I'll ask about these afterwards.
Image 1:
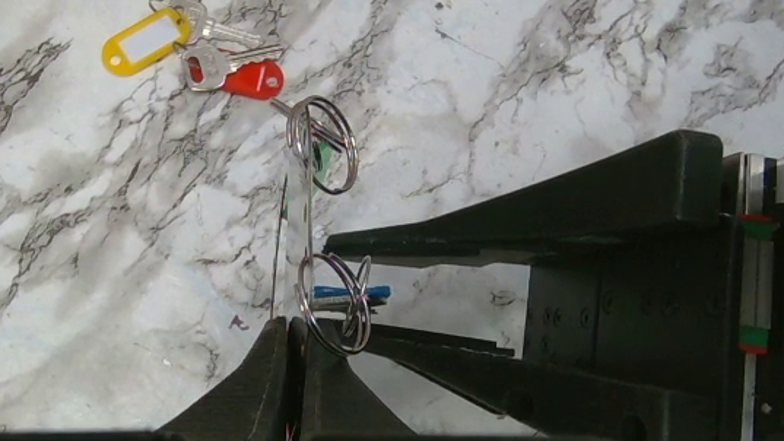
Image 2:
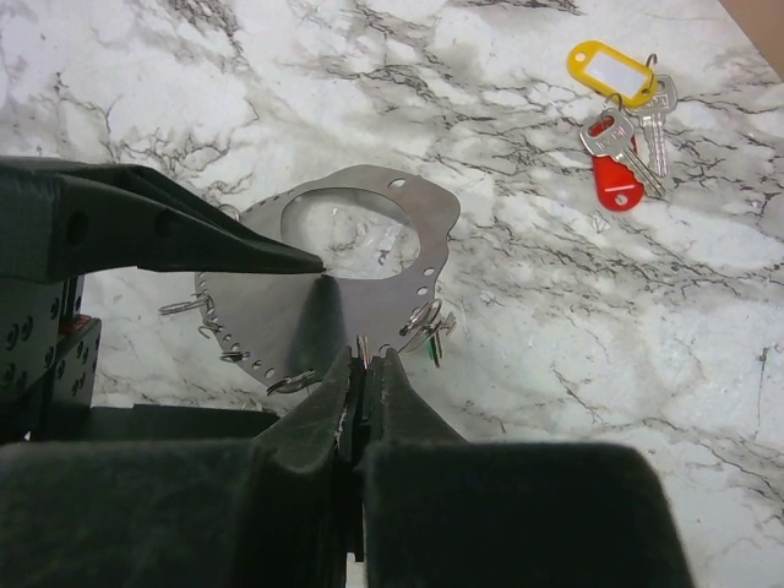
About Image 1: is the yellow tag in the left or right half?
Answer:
Left.
